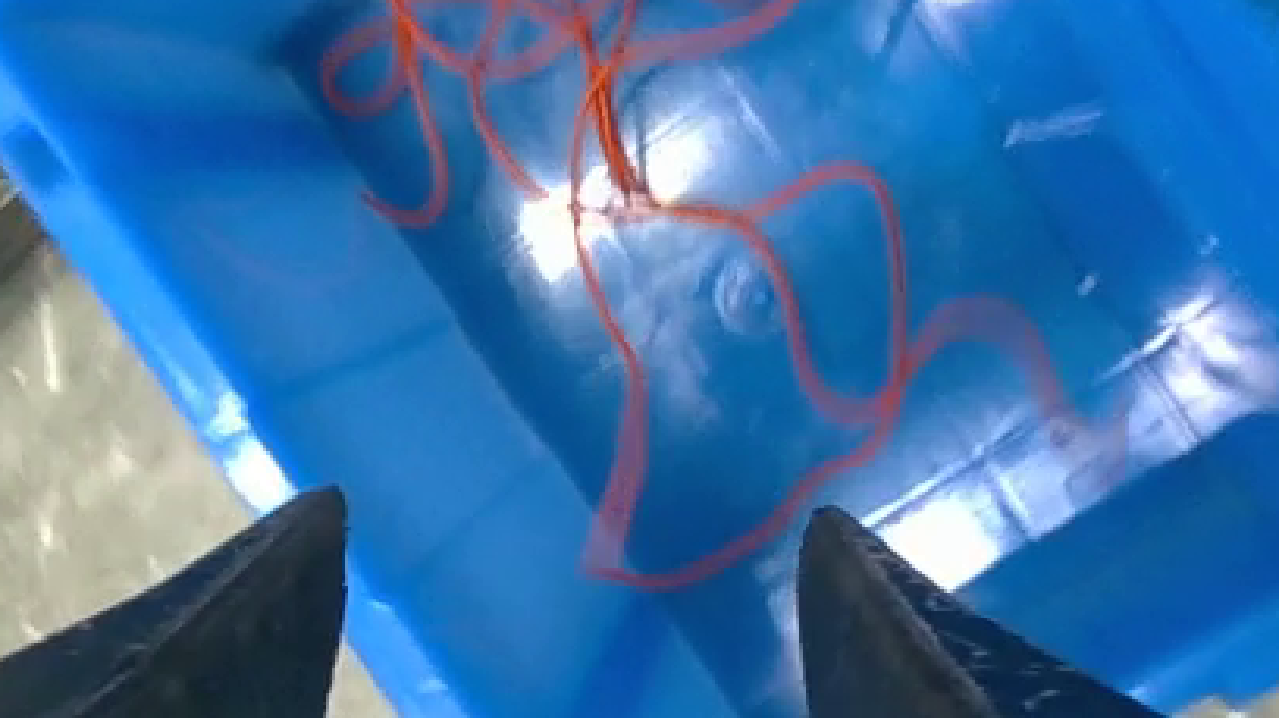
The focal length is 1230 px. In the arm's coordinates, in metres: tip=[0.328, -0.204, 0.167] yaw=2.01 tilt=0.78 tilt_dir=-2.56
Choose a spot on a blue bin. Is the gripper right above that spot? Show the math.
Blue bin: pixel (1148, 180)
Going straight down, the gripper lands at: (687, 385)
Error right in the picture ≈ 0.074 m
Error up in the picture ≈ 0.043 m
Picture right, in the arm's axes = (cos(yaw), sin(yaw)) = (cos(2.01), sin(2.01)) = (-0.425, 0.905)
Picture up, in the arm's axes = (-sin(yaw), cos(yaw)) = (-0.905, -0.425)
Move = error right · picture right + error up · picture up = 0.074 · (-0.425, 0.905) + 0.043 · (-0.905, -0.425) = (-0.070, 0.049) m
Target = tip + move = (0.328, -0.204) + (-0.070, 0.049) = (0.258, -0.155) m
Distance to move = √((-0.070)² + 0.049²) = 0.085 m
Lined up (within 0.02 m)? 0.085 ≥ 0.02, so no
